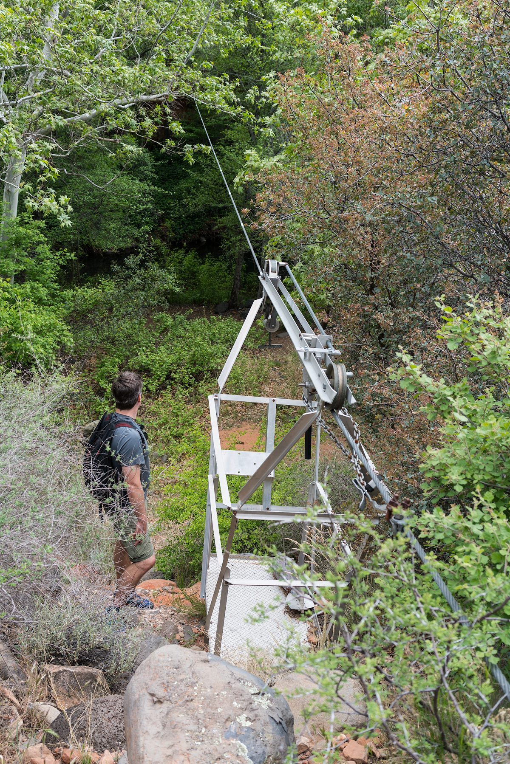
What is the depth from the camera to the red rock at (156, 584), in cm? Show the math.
Opposite edges: (136, 586), (176, 584)
Real size across the view ≈ 32.6 cm
Size in pixels = √((176 − 136)² + (586 − 584)²) = 40 px
Focal length ≈ 610 px
Distance = focal length × real size / size in pixels = 610 × 32.6 / 40 = 497.1 cm
